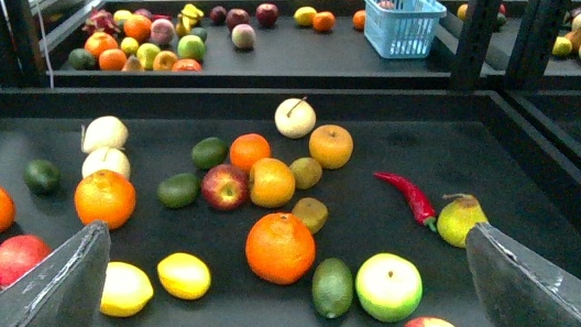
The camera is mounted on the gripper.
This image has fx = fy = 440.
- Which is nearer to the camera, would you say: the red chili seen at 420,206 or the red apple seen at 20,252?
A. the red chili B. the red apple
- B
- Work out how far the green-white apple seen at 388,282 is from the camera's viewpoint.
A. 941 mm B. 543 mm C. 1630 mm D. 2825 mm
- B
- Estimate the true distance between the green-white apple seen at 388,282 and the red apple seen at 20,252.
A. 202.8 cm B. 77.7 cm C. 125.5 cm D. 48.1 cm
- D
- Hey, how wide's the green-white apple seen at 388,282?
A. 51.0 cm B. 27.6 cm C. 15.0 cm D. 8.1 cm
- D
